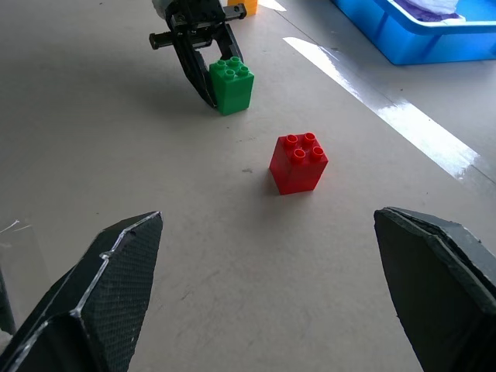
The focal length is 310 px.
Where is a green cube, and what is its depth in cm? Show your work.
Position in the image: (233, 77)
Opposite edges: (228, 60), (240, 110)
Apparent size = √((240 - 228)² + (110 - 60)²) = 51 px
Physical size ≈ 4.6 cm
Distance = focal length · physical size / apparent size = 310 · 4.6 / 51 = 28.0 cm
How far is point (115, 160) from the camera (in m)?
0.241
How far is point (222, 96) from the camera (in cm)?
27.7
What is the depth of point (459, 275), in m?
0.062
